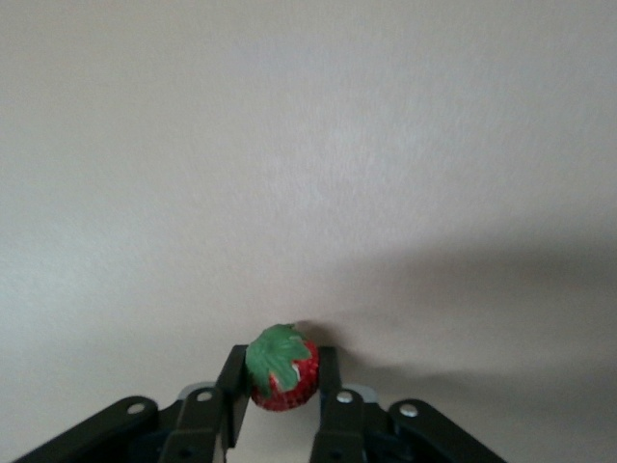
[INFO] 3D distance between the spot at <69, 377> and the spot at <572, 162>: 11 inches
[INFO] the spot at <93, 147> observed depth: 8 inches
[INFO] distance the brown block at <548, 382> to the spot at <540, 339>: not visible
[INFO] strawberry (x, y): <284, 371>
